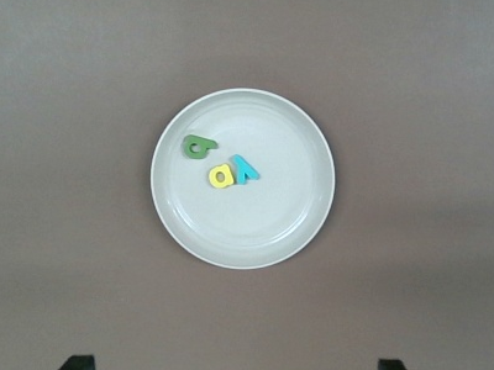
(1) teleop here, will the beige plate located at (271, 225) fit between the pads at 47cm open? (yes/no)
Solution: yes
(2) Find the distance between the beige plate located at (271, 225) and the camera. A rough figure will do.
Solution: 55cm
